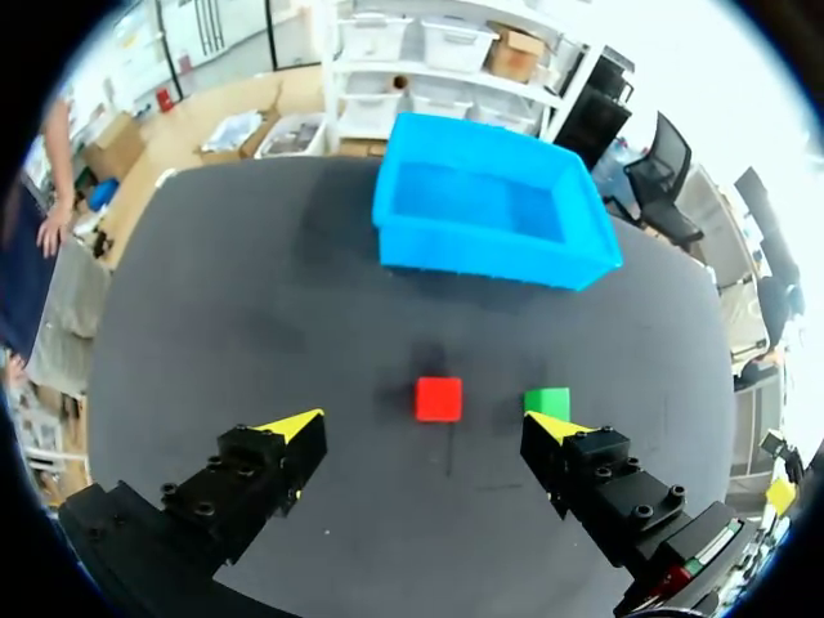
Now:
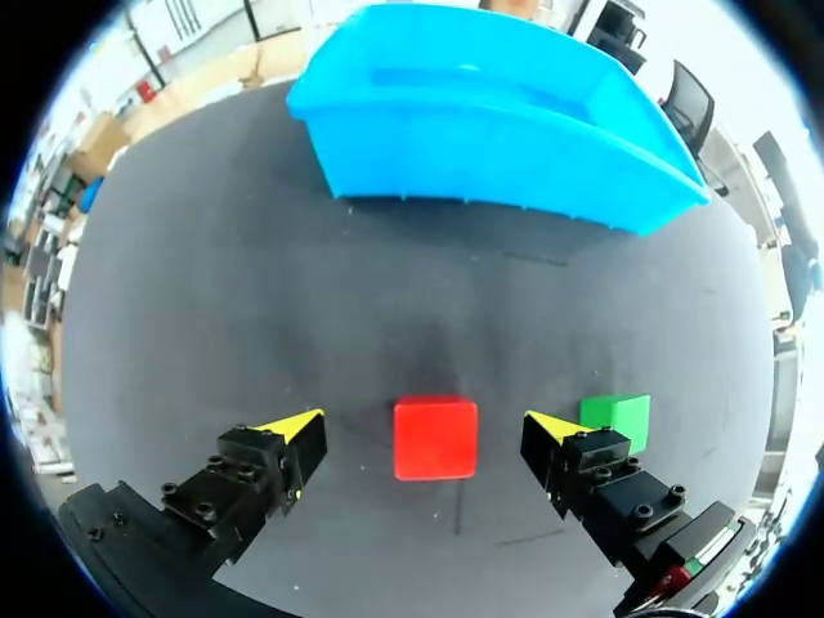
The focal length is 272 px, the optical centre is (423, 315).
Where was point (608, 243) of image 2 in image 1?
[549, 296]
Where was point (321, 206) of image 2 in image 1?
[372, 268]
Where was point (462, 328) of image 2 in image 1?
[453, 345]
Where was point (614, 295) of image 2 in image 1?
[551, 330]
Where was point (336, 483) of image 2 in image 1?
[375, 433]
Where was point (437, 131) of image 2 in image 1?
[446, 239]
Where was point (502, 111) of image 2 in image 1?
[480, 232]
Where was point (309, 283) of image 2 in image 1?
[367, 315]
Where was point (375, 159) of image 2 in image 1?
[411, 248]
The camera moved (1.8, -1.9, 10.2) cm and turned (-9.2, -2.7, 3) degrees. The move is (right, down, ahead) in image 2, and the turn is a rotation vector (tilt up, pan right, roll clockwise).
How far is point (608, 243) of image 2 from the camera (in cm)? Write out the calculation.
Match in image 1: (549, 296)
Lens distortion: too large to triangulate
Depth by eye ≈ 14.6 cm
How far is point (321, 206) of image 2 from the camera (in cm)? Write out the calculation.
Match in image 1: (372, 268)
Lens distortion: too large to triangulate
Depth by eye ≈ 13.3 cm
